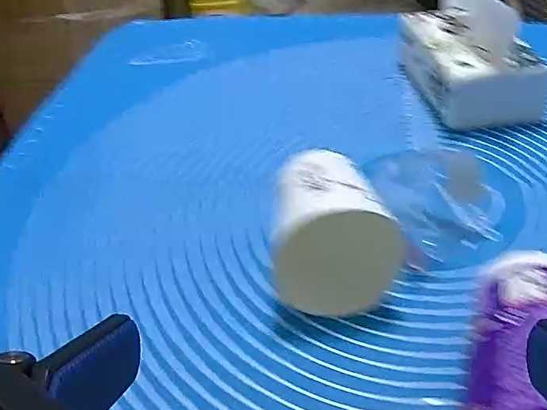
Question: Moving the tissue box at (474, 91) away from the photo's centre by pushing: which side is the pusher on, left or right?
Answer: Left.

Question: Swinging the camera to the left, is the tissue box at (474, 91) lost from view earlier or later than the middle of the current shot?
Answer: Earlier.

